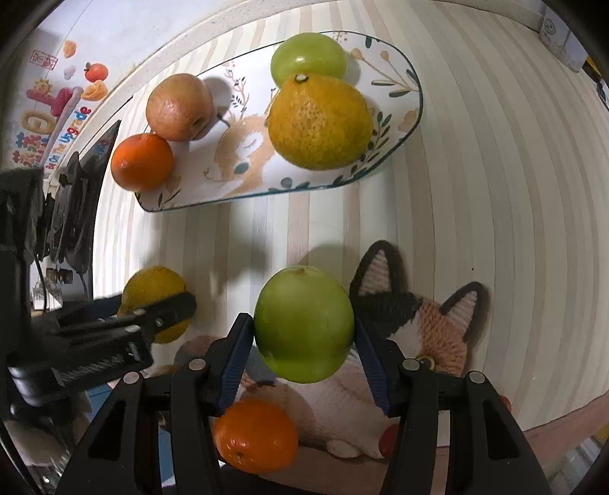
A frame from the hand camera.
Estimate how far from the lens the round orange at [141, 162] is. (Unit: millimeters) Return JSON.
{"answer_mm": 156}
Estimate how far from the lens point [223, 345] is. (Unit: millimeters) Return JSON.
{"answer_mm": 85}
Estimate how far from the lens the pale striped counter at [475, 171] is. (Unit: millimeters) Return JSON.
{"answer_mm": 120}
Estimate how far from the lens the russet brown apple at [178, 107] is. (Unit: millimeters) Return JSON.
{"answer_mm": 143}
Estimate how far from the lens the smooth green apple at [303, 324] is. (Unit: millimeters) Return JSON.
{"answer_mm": 96}
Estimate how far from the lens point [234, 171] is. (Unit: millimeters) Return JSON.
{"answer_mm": 170}
